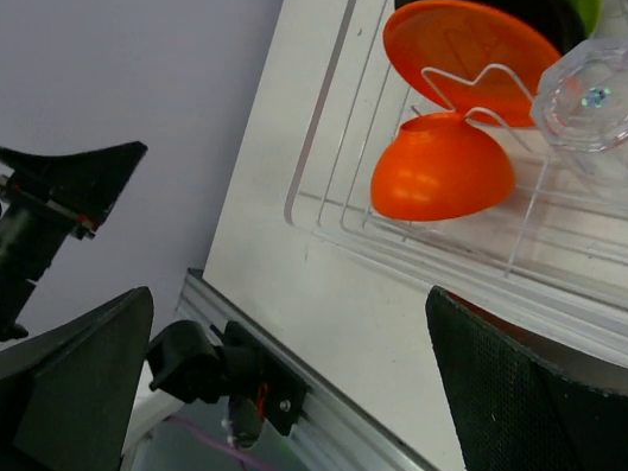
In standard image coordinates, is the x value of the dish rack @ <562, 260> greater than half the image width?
yes

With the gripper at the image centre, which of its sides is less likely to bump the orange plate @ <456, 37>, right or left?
left

